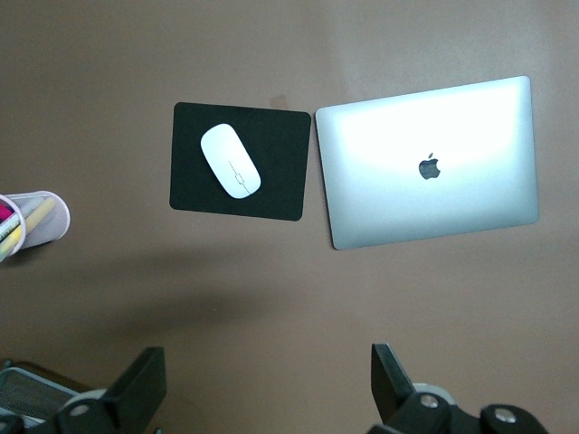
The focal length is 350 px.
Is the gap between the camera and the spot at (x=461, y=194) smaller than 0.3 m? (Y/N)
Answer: N
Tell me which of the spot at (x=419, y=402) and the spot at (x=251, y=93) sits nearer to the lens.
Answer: The spot at (x=419, y=402), I think.
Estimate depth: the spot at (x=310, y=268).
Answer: That's 0.546 m.
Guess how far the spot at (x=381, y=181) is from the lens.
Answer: Close to 0.515 m.
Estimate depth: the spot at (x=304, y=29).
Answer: I'd say 0.498 m.
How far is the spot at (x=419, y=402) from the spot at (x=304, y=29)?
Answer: Around 0.514 m, point to point.
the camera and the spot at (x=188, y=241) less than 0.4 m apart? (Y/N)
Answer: N
